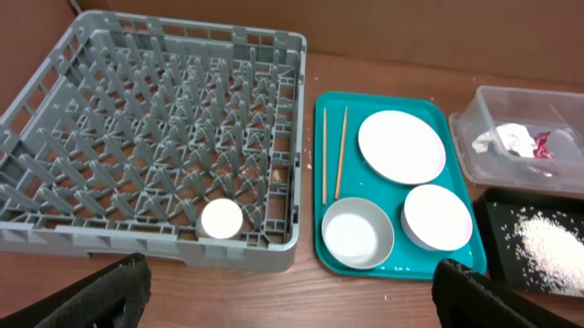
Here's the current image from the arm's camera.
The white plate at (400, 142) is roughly 18.6 centimetres across.
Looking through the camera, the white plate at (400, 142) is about 64.1 centimetres away.
